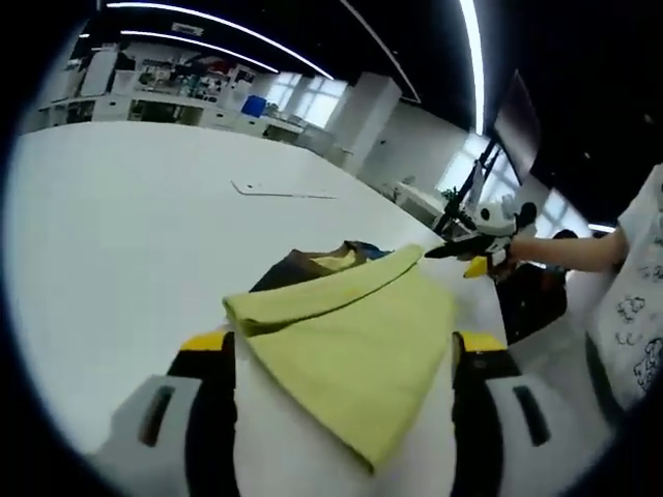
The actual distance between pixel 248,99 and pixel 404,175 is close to 4.0 metres.
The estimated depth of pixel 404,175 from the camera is 5.0 metres.
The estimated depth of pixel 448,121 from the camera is 4.2 metres.
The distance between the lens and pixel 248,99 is 2.0 metres.
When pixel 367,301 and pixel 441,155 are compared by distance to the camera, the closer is pixel 367,301.
